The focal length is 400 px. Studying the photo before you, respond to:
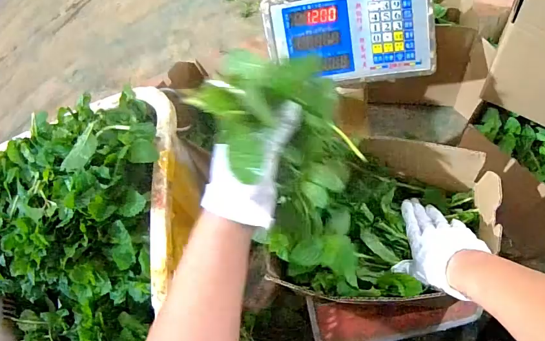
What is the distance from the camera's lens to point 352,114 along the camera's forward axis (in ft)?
2.433

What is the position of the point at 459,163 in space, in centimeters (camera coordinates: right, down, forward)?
(22.6, -1.4, 44.8)

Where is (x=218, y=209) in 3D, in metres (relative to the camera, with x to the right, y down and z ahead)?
(-0.043, 0.030, 0.315)

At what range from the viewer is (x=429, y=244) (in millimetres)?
427

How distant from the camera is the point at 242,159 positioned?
0.312 m

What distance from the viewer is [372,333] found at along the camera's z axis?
0.582 m

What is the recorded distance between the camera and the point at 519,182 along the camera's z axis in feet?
1.789

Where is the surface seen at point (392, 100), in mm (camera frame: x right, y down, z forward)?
(253, -159, 833)

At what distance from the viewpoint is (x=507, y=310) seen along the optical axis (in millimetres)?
275

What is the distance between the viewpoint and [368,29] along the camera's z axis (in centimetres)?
52.8

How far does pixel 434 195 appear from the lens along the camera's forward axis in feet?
1.652

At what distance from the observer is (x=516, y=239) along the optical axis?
0.606m
